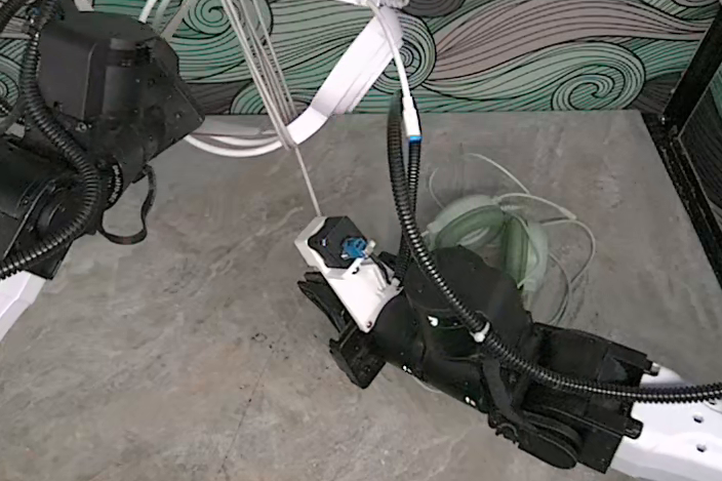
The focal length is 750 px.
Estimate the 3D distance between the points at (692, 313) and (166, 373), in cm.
71.2
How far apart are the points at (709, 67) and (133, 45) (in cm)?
105.7
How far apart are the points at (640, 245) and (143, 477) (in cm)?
76.3
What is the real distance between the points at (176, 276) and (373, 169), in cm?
35.8
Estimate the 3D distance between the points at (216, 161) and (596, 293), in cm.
59.5
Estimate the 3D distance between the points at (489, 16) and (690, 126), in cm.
42.5
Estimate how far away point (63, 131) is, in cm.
46.0
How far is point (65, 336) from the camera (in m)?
0.987
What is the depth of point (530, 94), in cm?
126.5
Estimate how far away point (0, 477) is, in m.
0.859
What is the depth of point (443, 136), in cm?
123.7
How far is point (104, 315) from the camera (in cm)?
100.8
